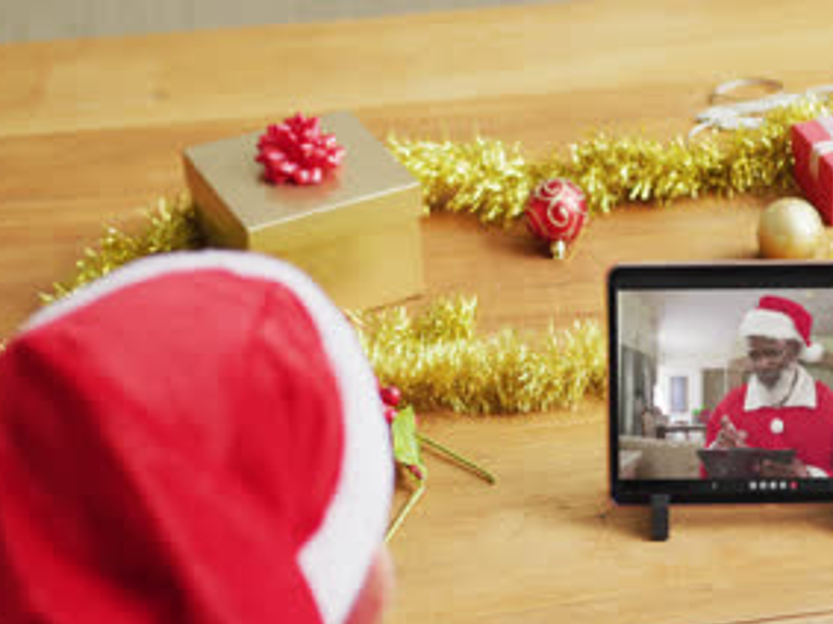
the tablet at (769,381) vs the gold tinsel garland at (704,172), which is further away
the gold tinsel garland

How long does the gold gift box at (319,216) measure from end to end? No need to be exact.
approximately 0.2m

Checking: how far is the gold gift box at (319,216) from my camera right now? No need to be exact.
approximately 1.8m

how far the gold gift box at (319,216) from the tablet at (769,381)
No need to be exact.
approximately 0.4m

